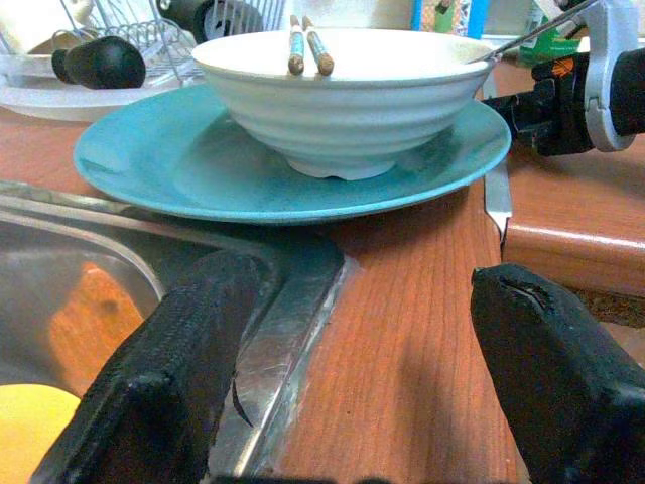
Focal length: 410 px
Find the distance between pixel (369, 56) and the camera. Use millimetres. 261 millimetres
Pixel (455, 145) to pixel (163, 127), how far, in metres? 0.178 metres
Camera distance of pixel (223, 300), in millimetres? 78 millimetres
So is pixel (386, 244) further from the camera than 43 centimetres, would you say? no
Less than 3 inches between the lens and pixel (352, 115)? no
